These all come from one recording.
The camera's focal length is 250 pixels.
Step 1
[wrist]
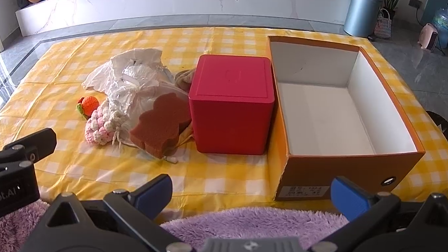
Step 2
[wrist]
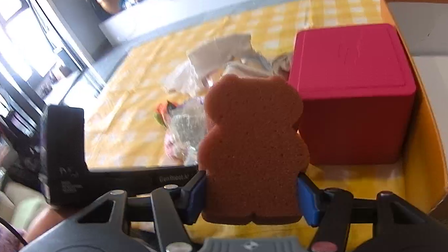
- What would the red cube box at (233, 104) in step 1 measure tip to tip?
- Around 15.9 cm long.
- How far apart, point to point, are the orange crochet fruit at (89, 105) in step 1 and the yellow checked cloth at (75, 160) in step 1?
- Roughly 11.3 cm in a straight line.
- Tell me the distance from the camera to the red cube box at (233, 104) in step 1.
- That's 32.3 cm.
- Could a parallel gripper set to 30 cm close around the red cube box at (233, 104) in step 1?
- yes
